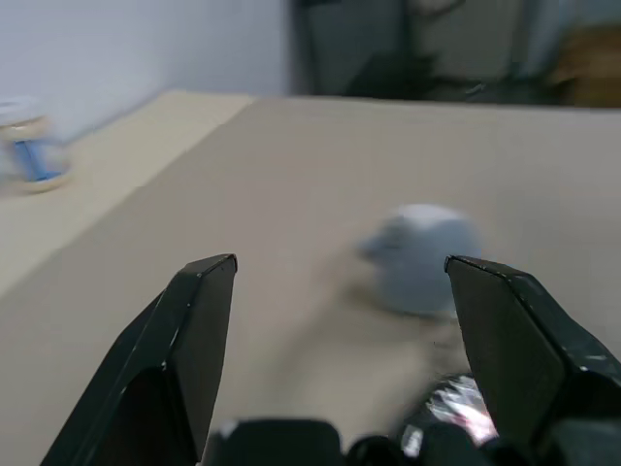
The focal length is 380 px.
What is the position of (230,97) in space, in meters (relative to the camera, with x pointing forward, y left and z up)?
(0.801, 0.168, 0.290)

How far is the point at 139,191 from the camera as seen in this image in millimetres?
512

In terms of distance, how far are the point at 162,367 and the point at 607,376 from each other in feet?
0.23

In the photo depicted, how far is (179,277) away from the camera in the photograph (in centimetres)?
7.8

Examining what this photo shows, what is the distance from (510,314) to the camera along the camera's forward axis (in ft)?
0.24

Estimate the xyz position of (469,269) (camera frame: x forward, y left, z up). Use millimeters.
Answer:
(94, -39, -9)

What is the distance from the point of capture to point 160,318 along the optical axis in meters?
0.07

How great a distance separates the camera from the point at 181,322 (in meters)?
0.07

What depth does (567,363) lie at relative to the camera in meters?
0.06

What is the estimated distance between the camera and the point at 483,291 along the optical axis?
0.280 ft

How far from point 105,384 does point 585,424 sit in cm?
7.2

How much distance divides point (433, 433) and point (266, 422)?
0.084 feet

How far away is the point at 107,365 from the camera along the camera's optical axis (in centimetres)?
6.1

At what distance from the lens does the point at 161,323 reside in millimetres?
66

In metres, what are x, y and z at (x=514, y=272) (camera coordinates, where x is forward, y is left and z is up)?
(0.081, -0.043, -0.008)
